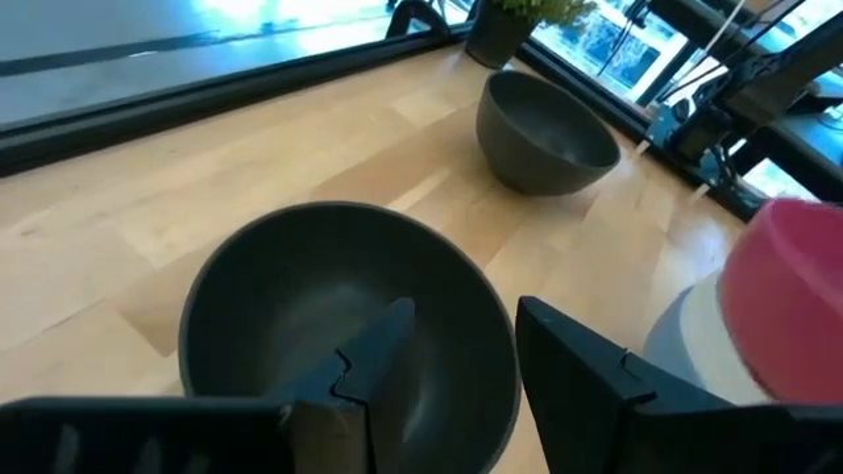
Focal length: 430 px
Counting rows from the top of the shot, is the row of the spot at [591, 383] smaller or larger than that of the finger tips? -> Larger.
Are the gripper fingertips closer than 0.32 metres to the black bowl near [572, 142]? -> No.
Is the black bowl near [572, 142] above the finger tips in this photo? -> Yes.
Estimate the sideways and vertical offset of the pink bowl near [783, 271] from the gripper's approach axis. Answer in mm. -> 177 millimetres right and 35 millimetres down.
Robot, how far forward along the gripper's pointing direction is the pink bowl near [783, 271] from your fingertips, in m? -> 0.106 metres.
